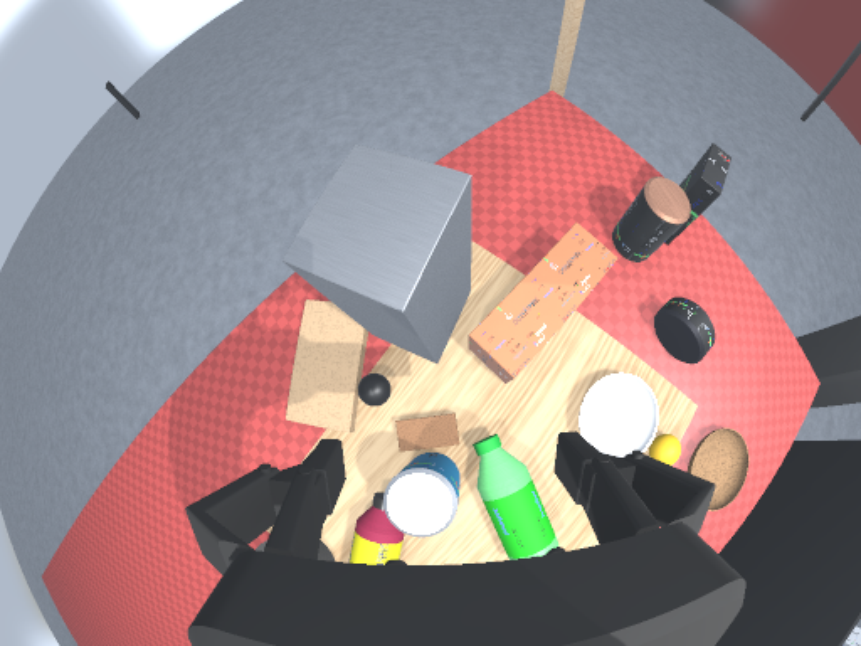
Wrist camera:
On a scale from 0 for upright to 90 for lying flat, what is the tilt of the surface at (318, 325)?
90 deg

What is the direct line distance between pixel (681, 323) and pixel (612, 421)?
14.6 centimeters

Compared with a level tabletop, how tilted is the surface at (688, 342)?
89 deg

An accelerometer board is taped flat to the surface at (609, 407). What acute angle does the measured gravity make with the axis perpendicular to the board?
1 deg

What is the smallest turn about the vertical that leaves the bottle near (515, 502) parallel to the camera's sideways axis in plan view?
67 deg

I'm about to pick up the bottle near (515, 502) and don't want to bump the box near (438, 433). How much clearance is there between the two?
1.7 centimeters

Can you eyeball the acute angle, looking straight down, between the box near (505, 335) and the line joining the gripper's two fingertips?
44 deg

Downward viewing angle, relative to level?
75 deg

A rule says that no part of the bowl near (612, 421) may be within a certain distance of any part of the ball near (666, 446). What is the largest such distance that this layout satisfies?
0.9 centimeters

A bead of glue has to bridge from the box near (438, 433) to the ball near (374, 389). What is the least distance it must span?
2.5 centimeters

